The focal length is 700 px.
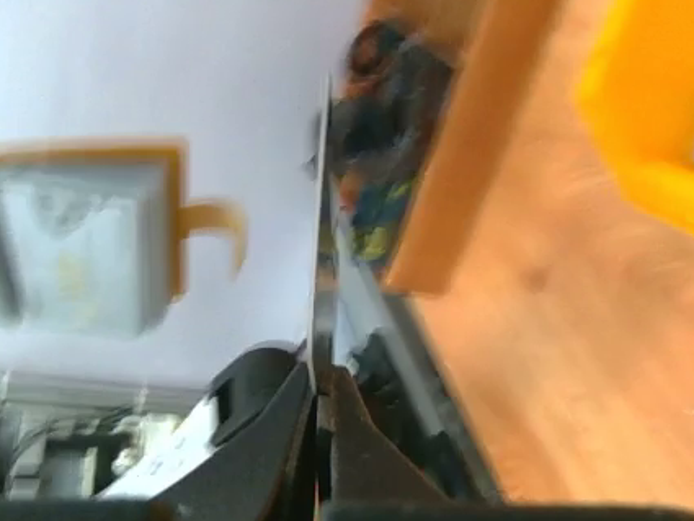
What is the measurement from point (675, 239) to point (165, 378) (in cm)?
70.0

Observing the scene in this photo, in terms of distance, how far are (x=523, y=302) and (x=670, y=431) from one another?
13.6cm

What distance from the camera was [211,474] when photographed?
0.283ft

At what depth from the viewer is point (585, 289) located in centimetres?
38.2

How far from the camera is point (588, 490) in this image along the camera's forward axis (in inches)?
13.96

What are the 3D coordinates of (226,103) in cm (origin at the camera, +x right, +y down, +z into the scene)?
(-12.4, -16.0, 72.7)

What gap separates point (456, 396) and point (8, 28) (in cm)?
51.6

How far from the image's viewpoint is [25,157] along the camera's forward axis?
0.974 ft

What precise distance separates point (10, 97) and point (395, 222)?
412 millimetres

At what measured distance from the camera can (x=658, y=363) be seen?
12.80 inches

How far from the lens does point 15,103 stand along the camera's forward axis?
68.2 centimetres

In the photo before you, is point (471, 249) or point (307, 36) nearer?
point (471, 249)

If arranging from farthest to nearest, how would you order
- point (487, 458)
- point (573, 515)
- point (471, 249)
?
1. point (471, 249)
2. point (487, 458)
3. point (573, 515)

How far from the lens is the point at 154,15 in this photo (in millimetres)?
668

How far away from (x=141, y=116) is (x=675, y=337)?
1.845 ft

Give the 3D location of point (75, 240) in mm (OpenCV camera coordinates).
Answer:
(-120, -8, 311)

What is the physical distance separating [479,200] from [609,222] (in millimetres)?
139

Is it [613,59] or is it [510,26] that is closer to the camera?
[613,59]

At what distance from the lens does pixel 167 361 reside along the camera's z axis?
880 mm

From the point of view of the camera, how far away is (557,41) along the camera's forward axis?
44.2 centimetres

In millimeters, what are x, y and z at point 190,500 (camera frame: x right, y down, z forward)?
(-17, 26, 75)

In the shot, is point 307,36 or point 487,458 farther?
point 307,36

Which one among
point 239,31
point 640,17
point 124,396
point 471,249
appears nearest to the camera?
point 640,17
